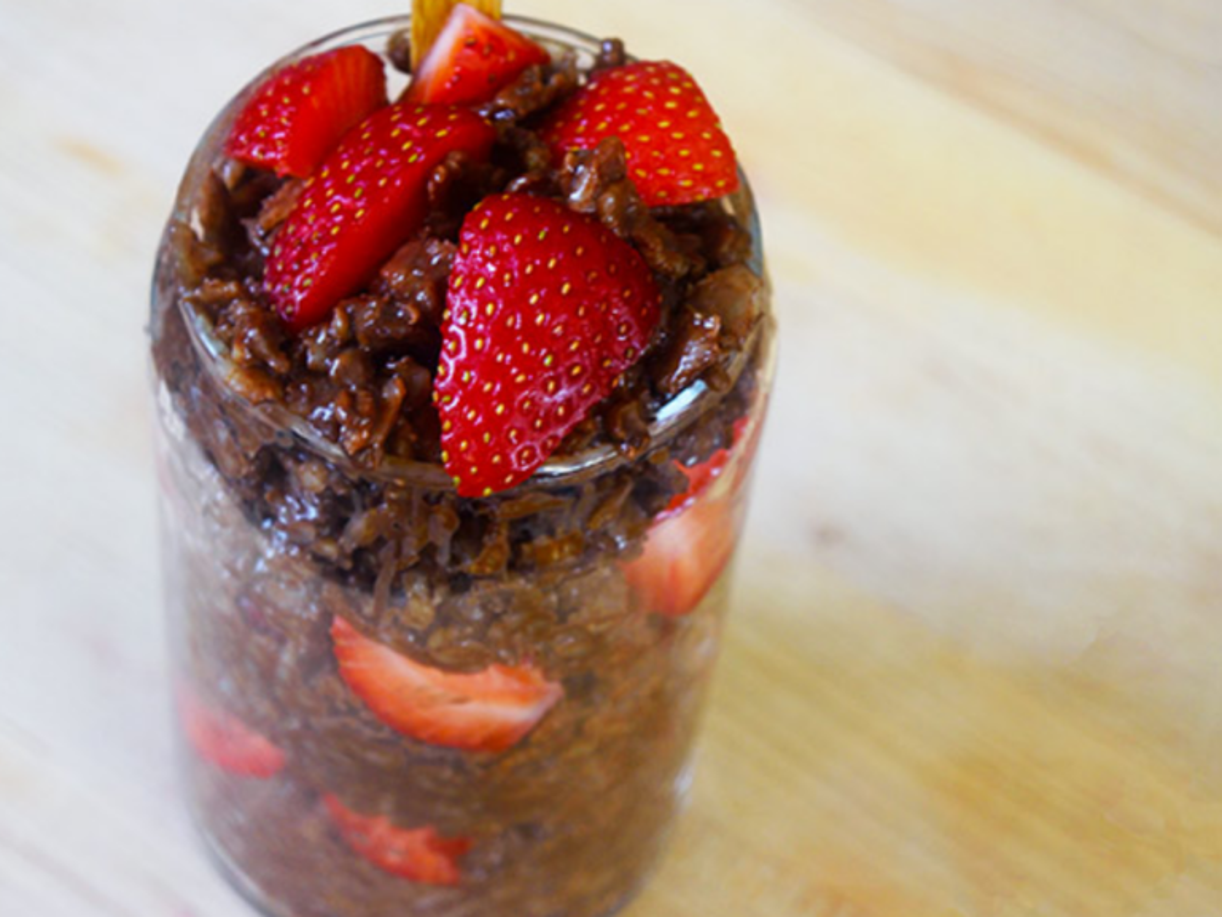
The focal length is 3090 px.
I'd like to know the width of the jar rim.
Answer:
6.6 centimetres.
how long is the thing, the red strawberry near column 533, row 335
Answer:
3.3 centimetres.
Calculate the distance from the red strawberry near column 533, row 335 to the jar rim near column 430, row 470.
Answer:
1.9 centimetres.
